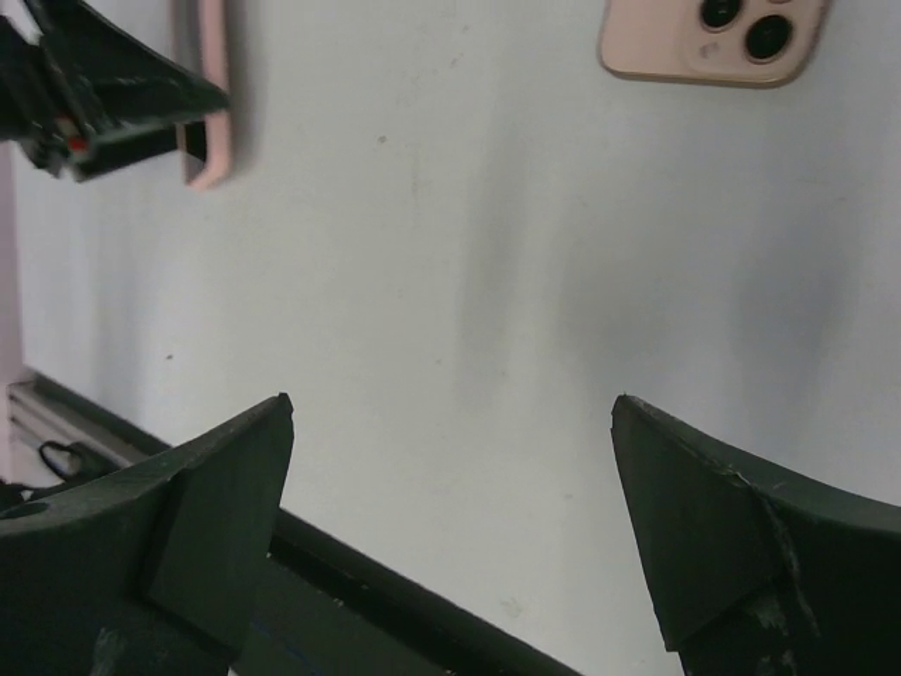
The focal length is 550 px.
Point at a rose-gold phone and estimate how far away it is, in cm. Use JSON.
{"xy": [755, 42], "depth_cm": 18.3}
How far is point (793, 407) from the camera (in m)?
0.196
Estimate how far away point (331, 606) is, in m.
0.361
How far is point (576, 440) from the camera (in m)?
0.247
